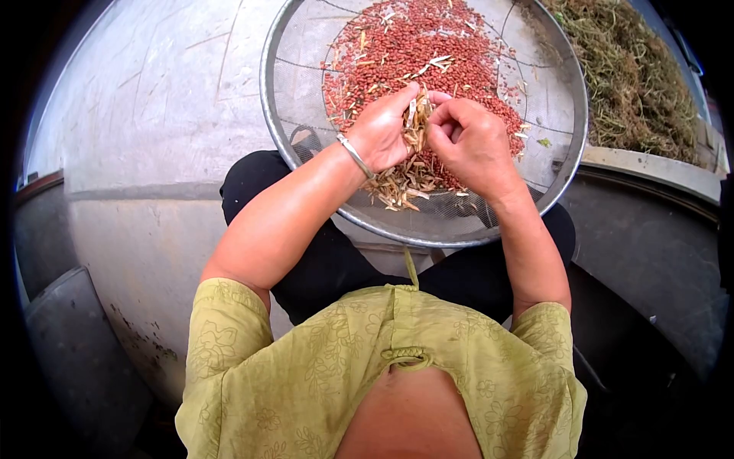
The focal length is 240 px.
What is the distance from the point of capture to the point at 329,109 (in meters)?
0.331

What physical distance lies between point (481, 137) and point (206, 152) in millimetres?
831

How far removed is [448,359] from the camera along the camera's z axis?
0.202 meters

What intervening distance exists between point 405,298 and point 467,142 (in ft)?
0.596

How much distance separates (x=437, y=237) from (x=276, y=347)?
0.836 feet

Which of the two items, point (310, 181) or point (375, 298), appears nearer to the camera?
point (310, 181)

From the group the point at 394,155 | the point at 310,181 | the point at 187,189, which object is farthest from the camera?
the point at 187,189

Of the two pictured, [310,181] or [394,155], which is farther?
[394,155]

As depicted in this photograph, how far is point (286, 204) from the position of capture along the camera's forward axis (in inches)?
8.51

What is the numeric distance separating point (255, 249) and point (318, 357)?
122mm

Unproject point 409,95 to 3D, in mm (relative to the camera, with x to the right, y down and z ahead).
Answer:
(34, -147, 218)

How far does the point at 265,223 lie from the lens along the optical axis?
0.702ft

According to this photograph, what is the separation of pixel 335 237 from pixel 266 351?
235 millimetres

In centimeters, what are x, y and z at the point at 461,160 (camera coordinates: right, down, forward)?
(8.2, -7.2, 21.2)

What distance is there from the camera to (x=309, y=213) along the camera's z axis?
22.7 cm

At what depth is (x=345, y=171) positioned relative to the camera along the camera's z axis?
229 millimetres

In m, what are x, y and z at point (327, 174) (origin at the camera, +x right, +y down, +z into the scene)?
(-0.048, -0.057, 0.220)

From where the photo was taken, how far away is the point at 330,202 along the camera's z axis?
0.785 feet

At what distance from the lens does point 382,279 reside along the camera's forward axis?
1.551 ft

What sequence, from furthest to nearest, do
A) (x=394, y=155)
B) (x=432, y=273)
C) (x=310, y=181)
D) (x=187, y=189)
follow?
(x=187, y=189)
(x=432, y=273)
(x=394, y=155)
(x=310, y=181)

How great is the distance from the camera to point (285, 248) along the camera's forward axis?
9.06 inches

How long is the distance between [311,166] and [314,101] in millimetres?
170
